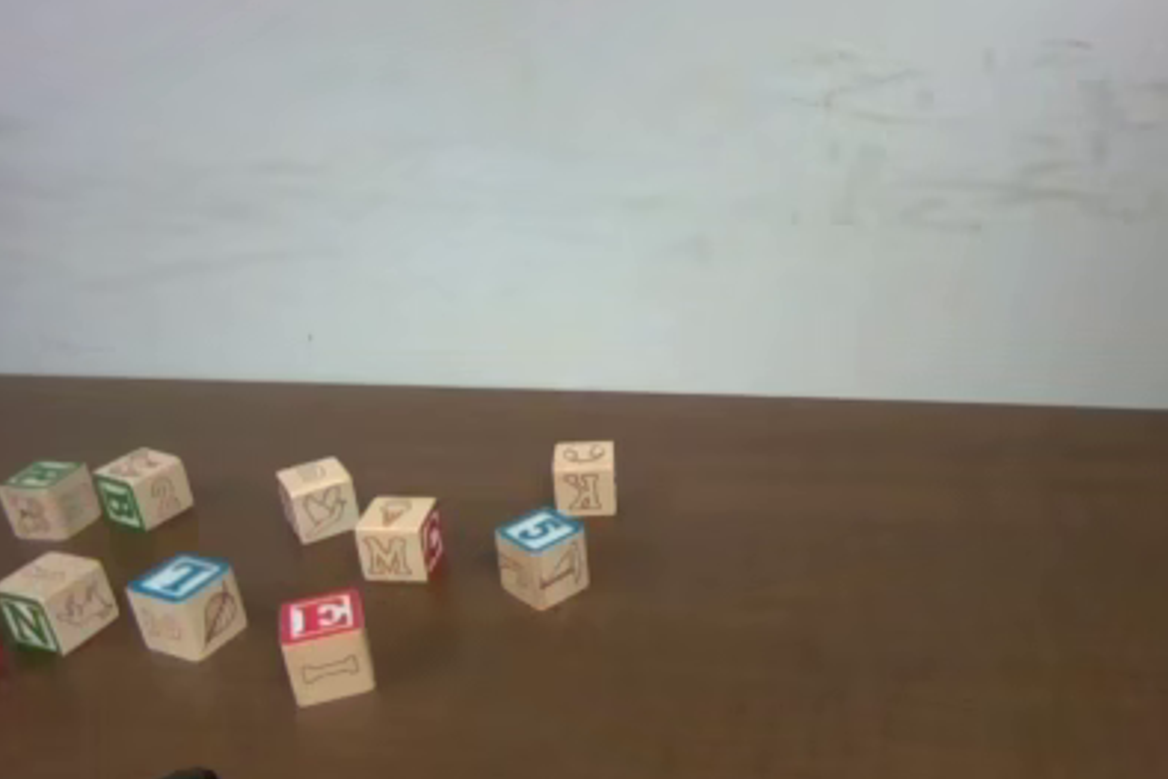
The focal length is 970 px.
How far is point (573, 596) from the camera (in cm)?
43.7
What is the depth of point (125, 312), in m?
0.66
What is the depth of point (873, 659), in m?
0.40
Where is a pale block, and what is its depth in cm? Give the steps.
Position in the image: (185, 596)
Endpoints: (143, 631), (236, 584)
Size in the image = sqrt((236 - 143)^2 + (631 - 584)^2) = 104 px
True size: about 4.1 cm
Distance = focal length * true size / size in the image = 970 * 4.1 / 104 = 38.2 cm
